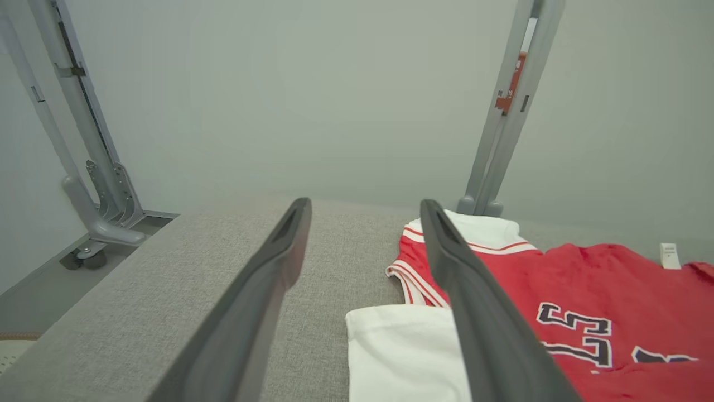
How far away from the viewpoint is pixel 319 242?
1.096ft

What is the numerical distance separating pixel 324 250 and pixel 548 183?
0.61 metres

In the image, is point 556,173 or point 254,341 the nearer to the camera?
point 254,341

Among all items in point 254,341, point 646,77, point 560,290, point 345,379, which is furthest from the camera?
point 646,77

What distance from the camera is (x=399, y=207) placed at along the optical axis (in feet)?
2.44

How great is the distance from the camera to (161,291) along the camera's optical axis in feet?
0.87

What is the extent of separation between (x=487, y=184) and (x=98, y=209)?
44.45 inches

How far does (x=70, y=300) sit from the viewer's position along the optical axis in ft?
2.10

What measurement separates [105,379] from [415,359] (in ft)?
0.77

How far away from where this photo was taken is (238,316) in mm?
62

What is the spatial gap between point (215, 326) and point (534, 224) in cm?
45.3

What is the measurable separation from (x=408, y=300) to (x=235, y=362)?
217 millimetres

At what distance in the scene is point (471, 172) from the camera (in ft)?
2.21

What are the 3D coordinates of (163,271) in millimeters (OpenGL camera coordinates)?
(-210, -86, -291)

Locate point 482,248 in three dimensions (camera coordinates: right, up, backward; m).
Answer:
(0.149, -0.067, -0.324)

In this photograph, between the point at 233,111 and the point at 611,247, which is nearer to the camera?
the point at 611,247

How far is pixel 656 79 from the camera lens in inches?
20.18

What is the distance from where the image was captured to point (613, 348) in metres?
0.22

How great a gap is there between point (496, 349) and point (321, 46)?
0.62m

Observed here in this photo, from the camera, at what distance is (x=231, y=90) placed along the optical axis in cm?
63.3

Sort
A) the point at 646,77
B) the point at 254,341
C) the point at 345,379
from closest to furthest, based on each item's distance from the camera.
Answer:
the point at 254,341, the point at 345,379, the point at 646,77

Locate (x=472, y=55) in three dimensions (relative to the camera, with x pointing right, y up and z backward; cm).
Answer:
(23.3, 27.7, -54.6)

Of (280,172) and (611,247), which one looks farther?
(280,172)
